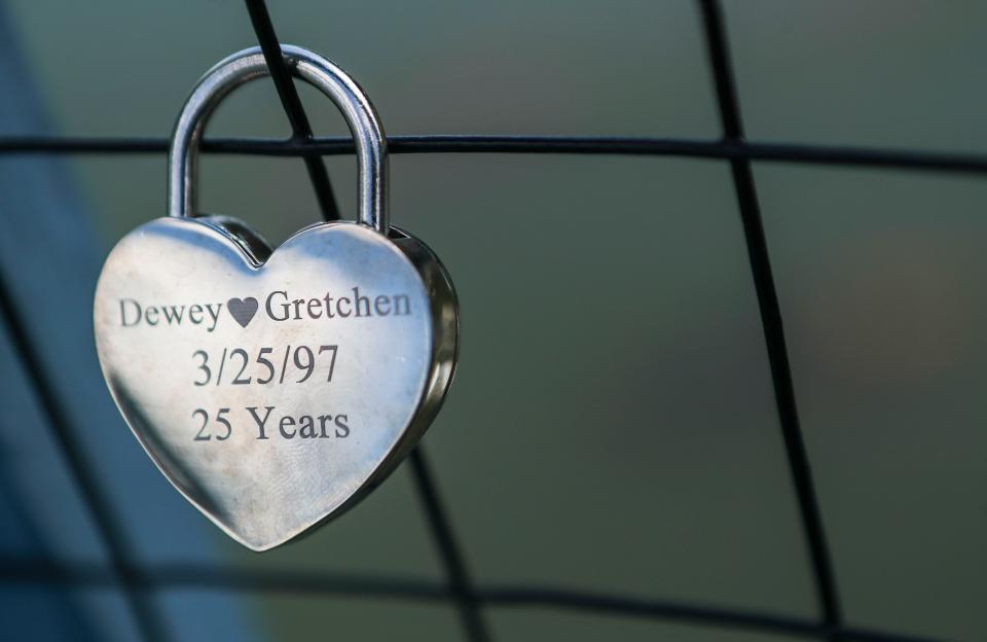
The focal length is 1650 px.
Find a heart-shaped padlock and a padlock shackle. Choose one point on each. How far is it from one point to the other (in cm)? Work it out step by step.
Heart-shaped padlock: pixel (275, 334), depth ~ 21.3 cm
Padlock shackle: pixel (309, 75), depth ~ 21.7 cm
Difference across the image ~ 3.4 cm
Depth difference = 21.7 - 21.3 = 0.4 cm
Straight-line distance = sqrt(difference across the image**2 + depth difference**2) = sqrt(3.4**2 + 0.4**2) = 3.4 cm
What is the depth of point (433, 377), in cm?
20.7
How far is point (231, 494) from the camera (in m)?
0.221
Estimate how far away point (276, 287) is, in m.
0.214
